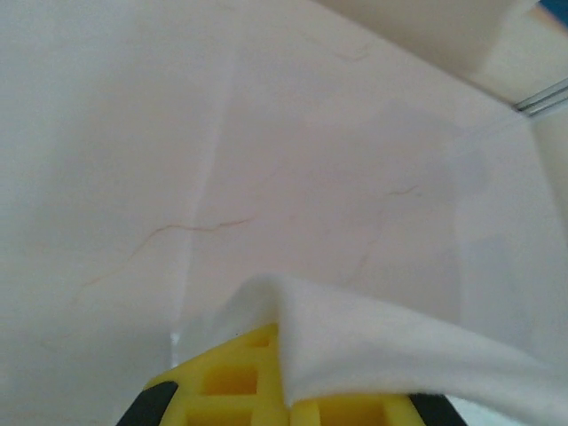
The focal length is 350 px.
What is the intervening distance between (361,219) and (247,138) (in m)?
0.14

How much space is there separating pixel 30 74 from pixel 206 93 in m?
0.12

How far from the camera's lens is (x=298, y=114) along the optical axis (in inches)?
13.13

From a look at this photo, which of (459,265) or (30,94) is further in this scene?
(459,265)

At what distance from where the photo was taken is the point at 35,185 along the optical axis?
0.653 ft

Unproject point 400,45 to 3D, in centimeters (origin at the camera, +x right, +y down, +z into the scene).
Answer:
(17.0, -24.5, 50.8)

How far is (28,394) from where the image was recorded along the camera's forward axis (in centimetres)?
17.2

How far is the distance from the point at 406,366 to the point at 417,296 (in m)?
0.30

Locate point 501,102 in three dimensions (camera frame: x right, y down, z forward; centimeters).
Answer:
(43.4, -22.0, 68.9)

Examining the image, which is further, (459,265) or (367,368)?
(459,265)

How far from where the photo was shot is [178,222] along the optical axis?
0.24m

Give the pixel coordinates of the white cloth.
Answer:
(400, 346)

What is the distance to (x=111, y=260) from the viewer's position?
0.21 m

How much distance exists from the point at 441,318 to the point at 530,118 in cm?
57.1

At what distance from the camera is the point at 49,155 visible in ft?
0.68

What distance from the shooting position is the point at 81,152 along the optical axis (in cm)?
21.8

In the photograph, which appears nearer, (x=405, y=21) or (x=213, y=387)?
(x=213, y=387)

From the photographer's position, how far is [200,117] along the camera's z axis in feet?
0.90
